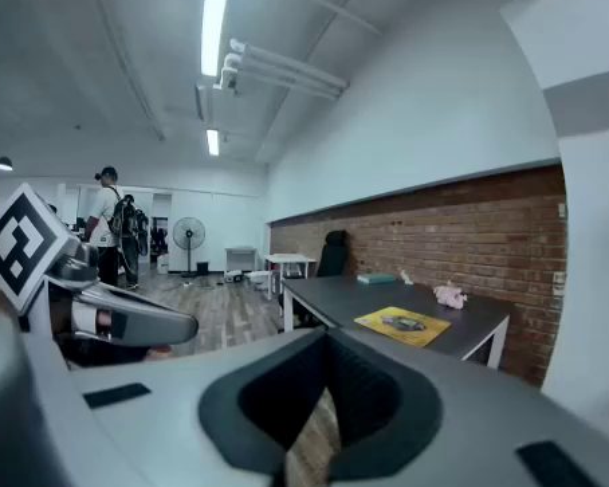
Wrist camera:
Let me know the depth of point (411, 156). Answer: 1.15 m
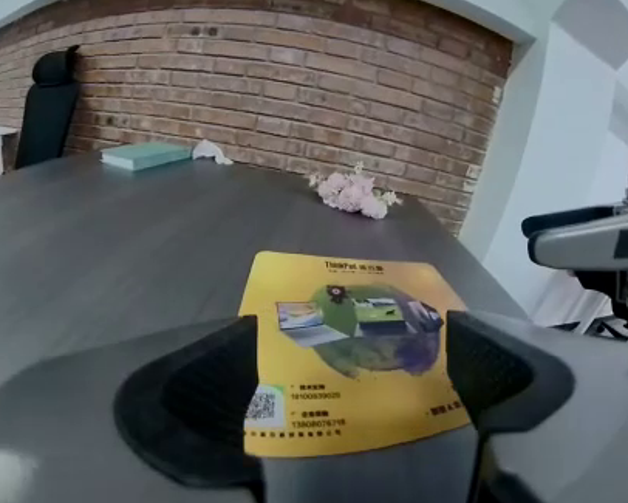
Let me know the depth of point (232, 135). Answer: 0.74 m
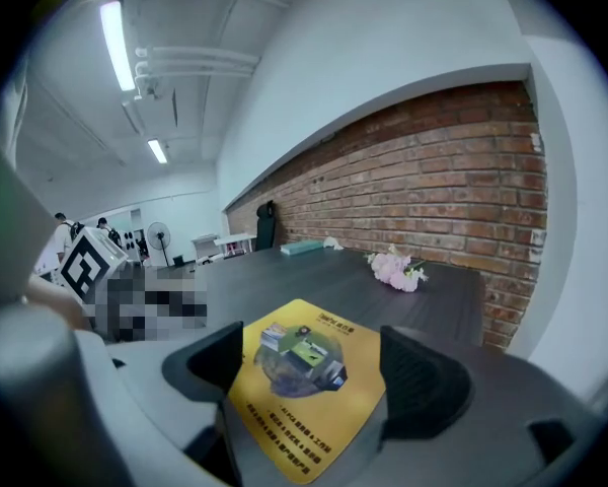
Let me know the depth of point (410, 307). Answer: 0.29 m
